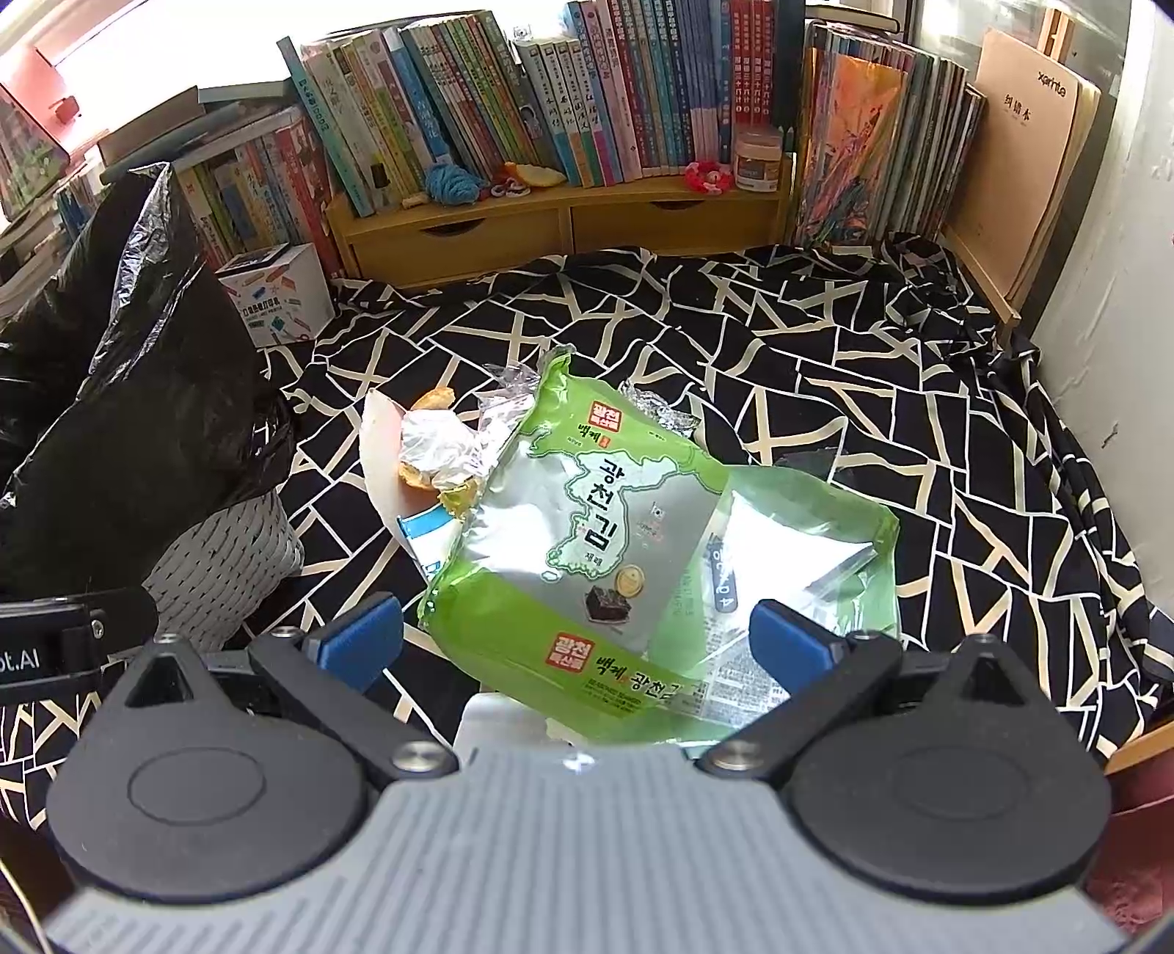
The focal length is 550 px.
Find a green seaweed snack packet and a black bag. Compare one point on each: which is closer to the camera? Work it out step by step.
Green seaweed snack packet: at (572, 555), depth ≈ 23.9 cm
Black bag: at (140, 415), depth ≈ 17.7 cm
Compare the depths: 17.7 < 23.9
Closer to the camera: black bag
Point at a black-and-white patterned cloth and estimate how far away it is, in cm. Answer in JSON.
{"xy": [853, 369], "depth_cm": 44.9}
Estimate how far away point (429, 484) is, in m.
0.35
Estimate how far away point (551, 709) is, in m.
0.25
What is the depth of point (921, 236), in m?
0.51
